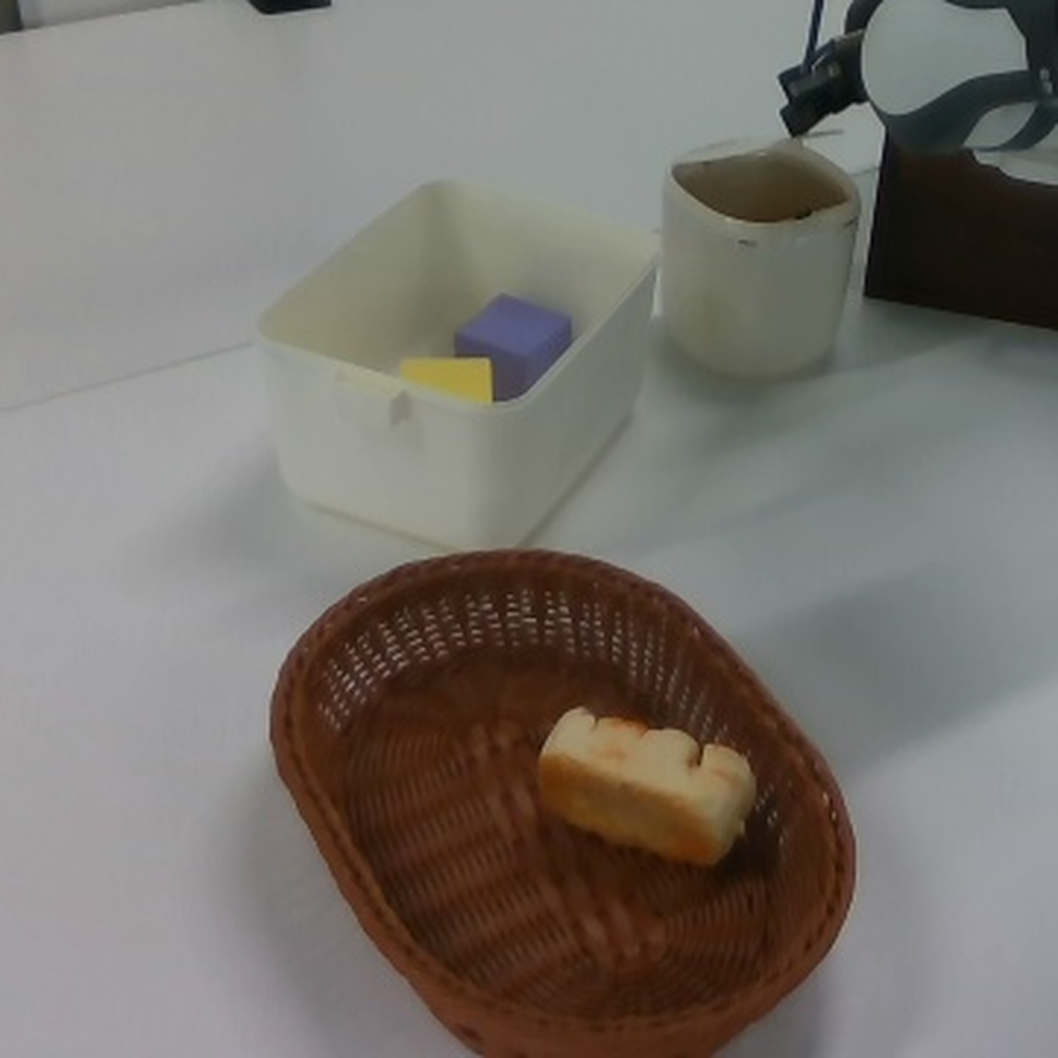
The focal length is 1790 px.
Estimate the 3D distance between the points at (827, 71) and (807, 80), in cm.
1.4
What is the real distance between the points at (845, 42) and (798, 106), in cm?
5.3
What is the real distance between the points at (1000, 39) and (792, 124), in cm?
36.9
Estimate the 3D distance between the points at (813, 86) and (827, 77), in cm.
1.1
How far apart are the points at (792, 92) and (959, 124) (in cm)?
24.8
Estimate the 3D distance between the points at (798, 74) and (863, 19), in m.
0.070
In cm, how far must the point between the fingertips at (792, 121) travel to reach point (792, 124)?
2.2
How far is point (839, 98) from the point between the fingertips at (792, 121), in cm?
8.2
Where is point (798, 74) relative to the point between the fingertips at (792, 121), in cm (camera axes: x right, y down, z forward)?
0.3, -1.8, -9.5
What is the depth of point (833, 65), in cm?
115.8
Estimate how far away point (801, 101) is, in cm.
116.1
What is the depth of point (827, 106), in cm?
120.9
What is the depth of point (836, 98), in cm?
120.5
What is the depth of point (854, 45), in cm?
113.5
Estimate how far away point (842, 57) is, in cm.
114.7
